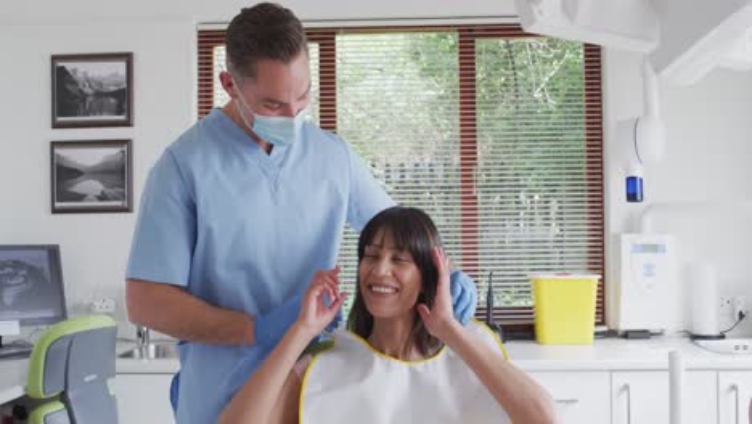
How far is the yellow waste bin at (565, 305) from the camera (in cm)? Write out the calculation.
Edge pixels: (533, 308), (596, 308)
True span ≈ 25.1 cm
Apparent span = 596 − 533 = 63 px
Focal length ≈ 830 px
Distance = focal length × true span ÷ apparent span = 830 × 25.1 ÷ 63 = 330.7 cm
